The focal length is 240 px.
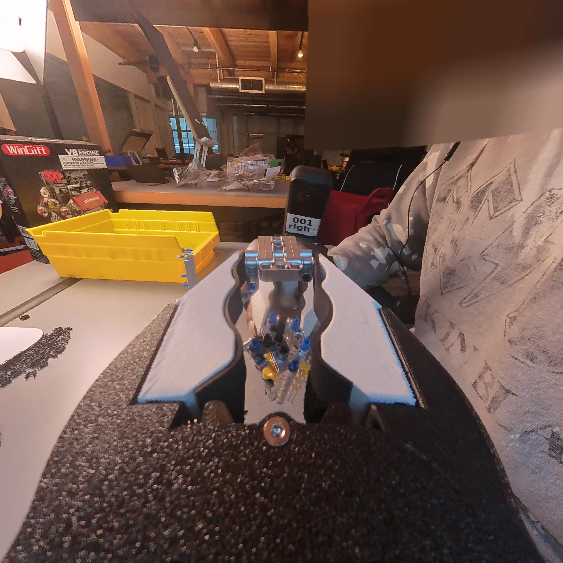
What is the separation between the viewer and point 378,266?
0.419 metres

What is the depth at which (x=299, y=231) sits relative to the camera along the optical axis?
0.959 ft

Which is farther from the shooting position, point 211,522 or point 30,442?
point 30,442

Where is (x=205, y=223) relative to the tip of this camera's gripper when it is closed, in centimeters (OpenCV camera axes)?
(-19.9, -13.6, 46.2)

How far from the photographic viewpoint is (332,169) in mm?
4137

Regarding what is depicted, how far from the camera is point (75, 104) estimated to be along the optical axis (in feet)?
12.089

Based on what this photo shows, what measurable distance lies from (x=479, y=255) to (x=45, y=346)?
510mm

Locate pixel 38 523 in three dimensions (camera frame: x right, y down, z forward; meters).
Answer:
(-0.044, 0.044, 0.043)

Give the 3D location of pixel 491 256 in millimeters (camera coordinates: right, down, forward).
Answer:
(180, -22, 203)

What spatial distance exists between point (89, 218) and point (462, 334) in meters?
0.738

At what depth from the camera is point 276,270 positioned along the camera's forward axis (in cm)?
12.7

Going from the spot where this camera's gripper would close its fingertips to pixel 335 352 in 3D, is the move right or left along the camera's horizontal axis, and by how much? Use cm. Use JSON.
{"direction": "right", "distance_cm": 1.7}

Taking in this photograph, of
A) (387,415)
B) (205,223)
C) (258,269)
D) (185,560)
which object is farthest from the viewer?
(205,223)

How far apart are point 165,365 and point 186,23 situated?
4651 millimetres

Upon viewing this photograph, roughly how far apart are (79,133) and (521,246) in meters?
5.417

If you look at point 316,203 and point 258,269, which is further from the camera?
point 316,203

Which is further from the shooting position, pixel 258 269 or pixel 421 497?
pixel 258 269

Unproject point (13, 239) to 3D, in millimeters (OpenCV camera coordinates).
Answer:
(-1945, -307, 1714)

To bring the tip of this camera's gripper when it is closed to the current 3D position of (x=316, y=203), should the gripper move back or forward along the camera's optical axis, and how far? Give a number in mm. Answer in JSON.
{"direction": "forward", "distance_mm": 103}

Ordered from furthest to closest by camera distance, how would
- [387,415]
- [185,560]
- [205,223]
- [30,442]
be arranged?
1. [205,223]
2. [30,442]
3. [387,415]
4. [185,560]

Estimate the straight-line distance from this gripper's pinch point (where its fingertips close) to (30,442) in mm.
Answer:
279

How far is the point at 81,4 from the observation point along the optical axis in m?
2.796

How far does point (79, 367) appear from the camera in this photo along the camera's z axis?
285 mm

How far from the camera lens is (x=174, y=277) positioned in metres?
0.472

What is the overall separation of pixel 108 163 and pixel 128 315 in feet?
10.232

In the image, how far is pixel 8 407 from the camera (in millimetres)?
238

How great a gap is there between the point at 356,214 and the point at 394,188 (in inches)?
14.36
